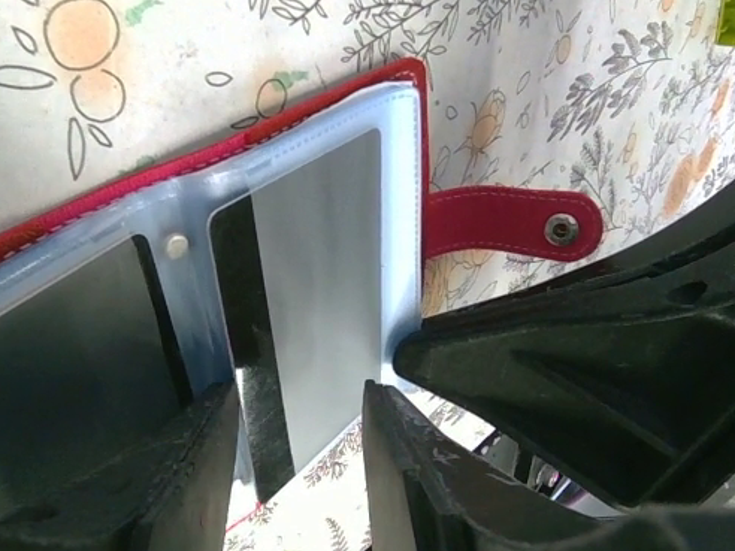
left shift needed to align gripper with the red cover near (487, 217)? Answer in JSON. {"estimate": false}
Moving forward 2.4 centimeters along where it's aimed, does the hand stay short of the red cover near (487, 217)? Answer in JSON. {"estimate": true}
